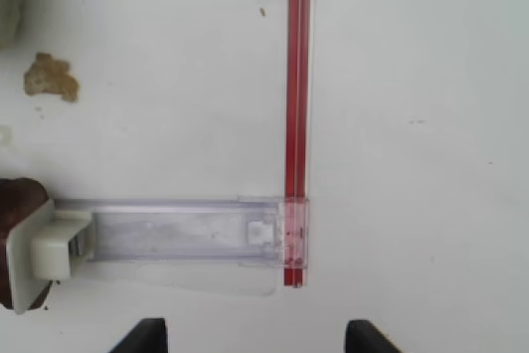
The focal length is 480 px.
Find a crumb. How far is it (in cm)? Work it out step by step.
Pixel: (48, 75)
Opposite edges: (26, 72), (76, 81)
Size in the image = sqrt((76 - 26)^2 + (81 - 72)^2) = 51 px
Actual size ≈ 2.4 cm
Distance from the camera = focal length * actual size / size in the image = 480 * 2.4 / 51 = 22.6 cm
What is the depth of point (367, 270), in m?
0.26
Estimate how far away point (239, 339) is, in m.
0.28
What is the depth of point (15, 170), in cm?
24.9
